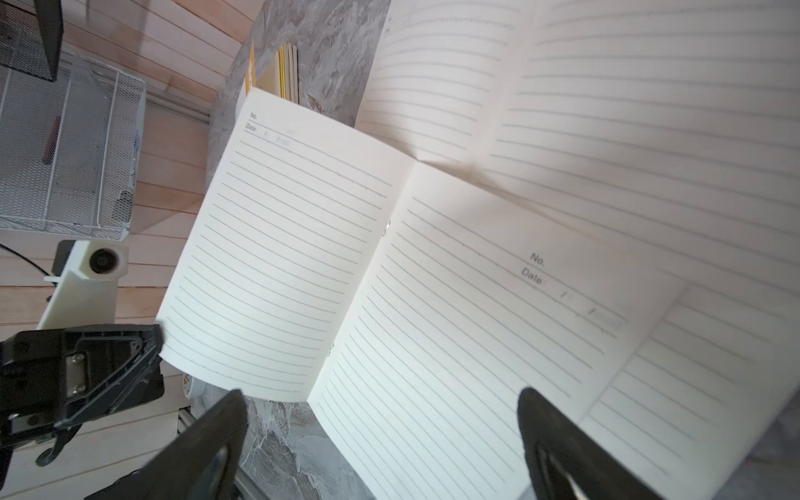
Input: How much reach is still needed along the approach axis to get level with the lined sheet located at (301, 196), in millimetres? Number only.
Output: 131
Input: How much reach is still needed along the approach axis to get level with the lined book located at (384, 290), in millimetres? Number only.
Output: 119
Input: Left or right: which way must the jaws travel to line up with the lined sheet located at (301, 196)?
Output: left
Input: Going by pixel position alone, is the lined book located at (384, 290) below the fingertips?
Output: no
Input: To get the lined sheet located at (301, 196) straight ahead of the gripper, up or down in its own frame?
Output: up
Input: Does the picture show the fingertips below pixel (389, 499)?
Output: no
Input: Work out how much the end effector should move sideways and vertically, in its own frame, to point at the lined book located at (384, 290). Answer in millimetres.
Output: 2 to the left; 39 down
